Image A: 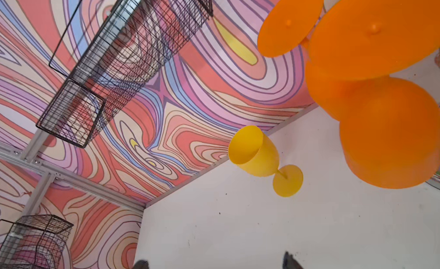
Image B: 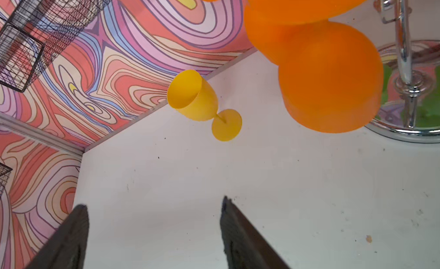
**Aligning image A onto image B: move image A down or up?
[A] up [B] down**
A

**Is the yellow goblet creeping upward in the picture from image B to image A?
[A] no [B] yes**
A

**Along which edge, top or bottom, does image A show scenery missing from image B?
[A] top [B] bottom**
A

